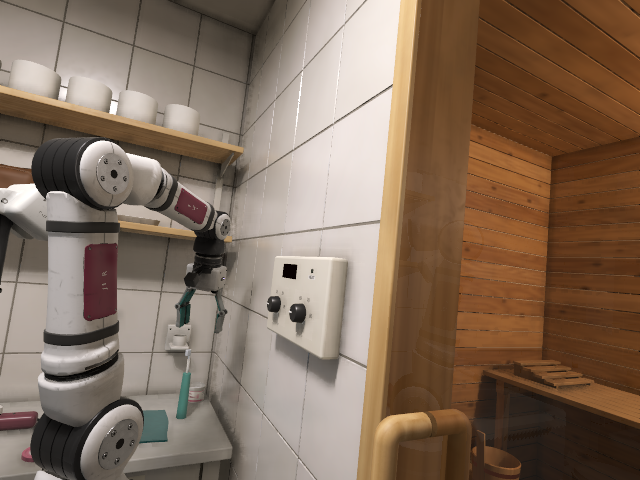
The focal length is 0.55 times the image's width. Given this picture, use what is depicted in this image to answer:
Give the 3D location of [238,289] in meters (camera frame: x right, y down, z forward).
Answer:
(-0.262, 0.159, 1.151)

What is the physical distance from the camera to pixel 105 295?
0.52m

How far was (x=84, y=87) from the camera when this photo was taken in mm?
1027

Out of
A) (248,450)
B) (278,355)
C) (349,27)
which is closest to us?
(349,27)

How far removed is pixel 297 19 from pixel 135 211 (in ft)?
2.62

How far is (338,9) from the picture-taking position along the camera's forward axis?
75.4cm

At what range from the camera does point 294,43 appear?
984 mm

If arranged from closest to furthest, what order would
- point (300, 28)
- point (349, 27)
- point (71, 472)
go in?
point (71, 472) < point (349, 27) < point (300, 28)

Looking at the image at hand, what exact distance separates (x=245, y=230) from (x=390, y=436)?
902mm

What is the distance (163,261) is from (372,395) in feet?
3.30

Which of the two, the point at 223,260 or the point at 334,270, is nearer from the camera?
the point at 334,270

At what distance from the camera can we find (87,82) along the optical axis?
1.03m

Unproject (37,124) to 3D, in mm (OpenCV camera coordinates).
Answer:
(-871, -356, 1105)

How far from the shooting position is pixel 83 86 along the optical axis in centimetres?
102.6

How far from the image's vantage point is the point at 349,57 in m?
0.68

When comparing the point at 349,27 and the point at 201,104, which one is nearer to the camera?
the point at 349,27

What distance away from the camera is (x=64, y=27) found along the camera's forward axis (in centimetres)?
114.5

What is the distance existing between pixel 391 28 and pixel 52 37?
1.15 metres

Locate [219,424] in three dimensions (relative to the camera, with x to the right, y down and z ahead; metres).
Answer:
(-0.295, 0.542, 1.053)

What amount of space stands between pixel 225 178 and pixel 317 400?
976 mm

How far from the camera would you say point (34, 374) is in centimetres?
108.2

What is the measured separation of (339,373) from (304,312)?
4.48 inches

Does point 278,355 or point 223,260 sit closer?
point 278,355
